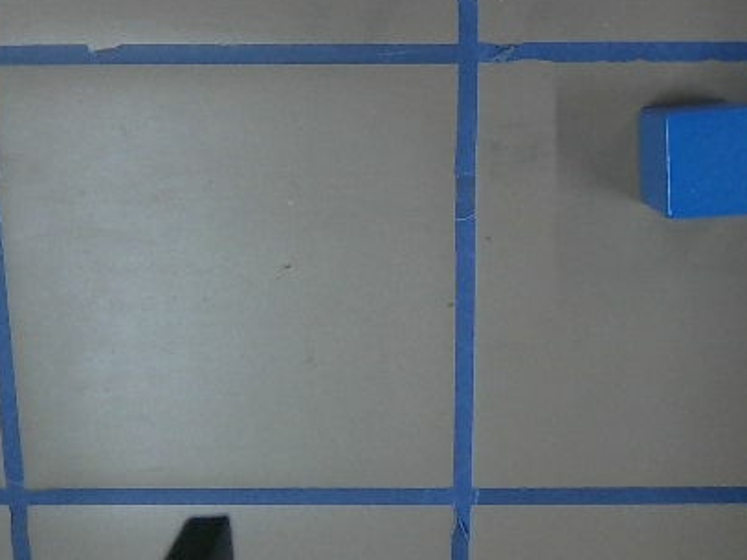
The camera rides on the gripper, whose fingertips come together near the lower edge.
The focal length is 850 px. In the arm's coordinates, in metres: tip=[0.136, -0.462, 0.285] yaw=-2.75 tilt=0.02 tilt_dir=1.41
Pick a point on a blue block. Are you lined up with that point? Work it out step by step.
Blue block: at (707, 156)
Going straight down, the gripper lands at: (454, 272)
Offset right in the picture ~ 0.115 m
Offset up in the picture ~ 0.061 m
Picture right, in the arm's axes = (cos(yaw), sin(yaw)) = (cos(-2.75), sin(-2.75)) = (-0.924, -0.382)
Picture up, in the arm's axes = (-sin(yaw), cos(yaw)) = (0.382, -0.924)
Move = offset right * picture right + offset up * picture up = 0.115 * (-0.924, -0.382) + 0.061 * (0.382, -0.924) = (-0.083, -0.100) m
Target = tip + move = (0.136, -0.462) + (-0.083, -0.100) = (0.053, -0.562) m
Length of the move = sqrt((-0.083)**2 + (-0.100)**2) = 0.130 m
Lined up (within 0.02 m)? 0.130 >= 0.02, so no
